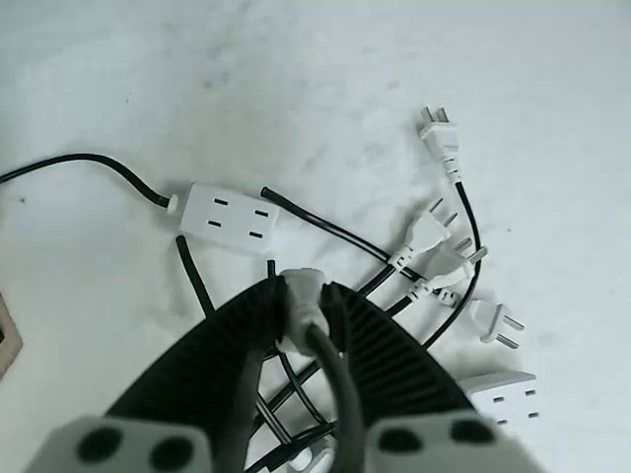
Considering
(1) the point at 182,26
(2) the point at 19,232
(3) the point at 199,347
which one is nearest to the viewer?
(3) the point at 199,347

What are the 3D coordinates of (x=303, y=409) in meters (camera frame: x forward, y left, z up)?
(0.238, 0.012, -0.092)

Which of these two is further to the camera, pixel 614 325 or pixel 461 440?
pixel 614 325

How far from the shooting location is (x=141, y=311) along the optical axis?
229 millimetres

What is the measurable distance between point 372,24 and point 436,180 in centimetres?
11.1

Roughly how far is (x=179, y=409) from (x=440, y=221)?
0.219 meters

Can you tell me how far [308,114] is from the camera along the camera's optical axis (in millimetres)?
269

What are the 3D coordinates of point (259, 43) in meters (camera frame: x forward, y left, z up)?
(0.271, 0.040, 0.117)

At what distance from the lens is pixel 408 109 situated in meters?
0.284

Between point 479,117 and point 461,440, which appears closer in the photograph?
point 461,440

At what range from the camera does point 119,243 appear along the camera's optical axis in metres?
0.233

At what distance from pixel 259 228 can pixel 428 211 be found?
10.0 centimetres

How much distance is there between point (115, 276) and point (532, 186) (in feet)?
0.846

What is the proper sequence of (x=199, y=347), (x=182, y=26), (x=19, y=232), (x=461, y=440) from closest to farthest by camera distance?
1. (x=461, y=440)
2. (x=199, y=347)
3. (x=19, y=232)
4. (x=182, y=26)

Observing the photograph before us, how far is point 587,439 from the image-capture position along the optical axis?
0.884 feet

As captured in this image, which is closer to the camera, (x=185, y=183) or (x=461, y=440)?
(x=461, y=440)

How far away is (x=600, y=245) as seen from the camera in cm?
29.6

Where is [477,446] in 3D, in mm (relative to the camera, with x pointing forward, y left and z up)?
(73, -25, -34)

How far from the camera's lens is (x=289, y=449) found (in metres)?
0.216

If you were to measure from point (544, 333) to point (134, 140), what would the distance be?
0.267m

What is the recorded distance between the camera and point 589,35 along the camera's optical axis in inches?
12.94

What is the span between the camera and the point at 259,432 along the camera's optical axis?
0.760 feet
